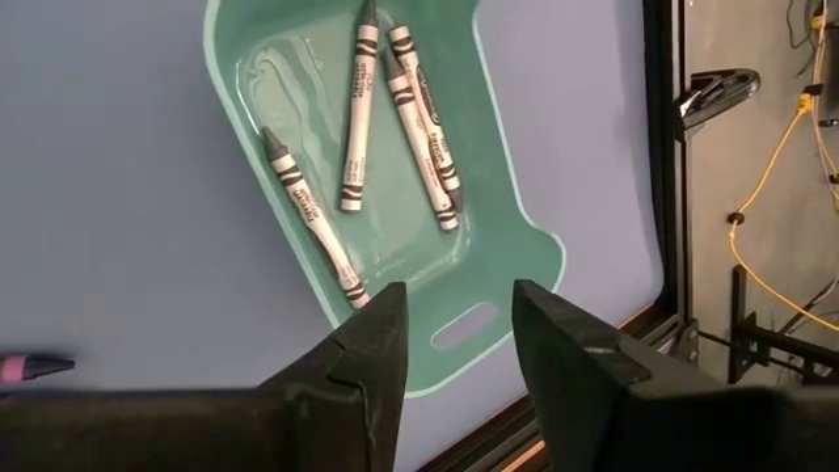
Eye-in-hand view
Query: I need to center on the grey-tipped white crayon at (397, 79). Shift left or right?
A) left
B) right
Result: A
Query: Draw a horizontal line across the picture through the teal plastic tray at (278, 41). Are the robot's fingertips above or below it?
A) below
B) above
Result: A
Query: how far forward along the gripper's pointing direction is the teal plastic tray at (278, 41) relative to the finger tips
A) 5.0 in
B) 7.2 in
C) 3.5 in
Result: C
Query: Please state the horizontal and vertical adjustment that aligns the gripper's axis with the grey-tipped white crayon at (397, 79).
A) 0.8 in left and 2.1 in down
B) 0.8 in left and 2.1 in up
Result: B
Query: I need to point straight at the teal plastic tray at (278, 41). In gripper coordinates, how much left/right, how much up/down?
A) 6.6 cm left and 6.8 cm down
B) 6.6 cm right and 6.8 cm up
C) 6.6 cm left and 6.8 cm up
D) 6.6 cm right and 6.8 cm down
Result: C
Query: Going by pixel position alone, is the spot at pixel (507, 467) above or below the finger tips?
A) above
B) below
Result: B
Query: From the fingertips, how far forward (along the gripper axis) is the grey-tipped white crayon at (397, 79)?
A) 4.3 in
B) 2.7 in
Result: A
